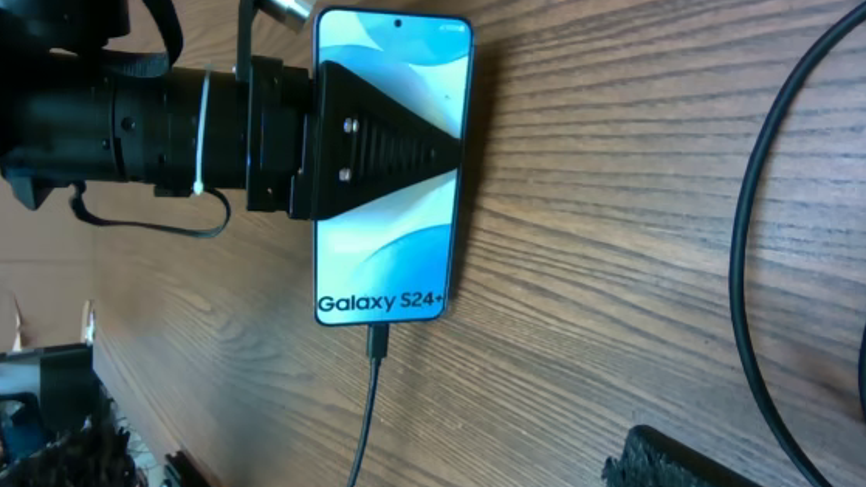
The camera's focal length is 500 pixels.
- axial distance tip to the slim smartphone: 17.7 cm.
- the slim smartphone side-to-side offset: Right 0.2 cm.
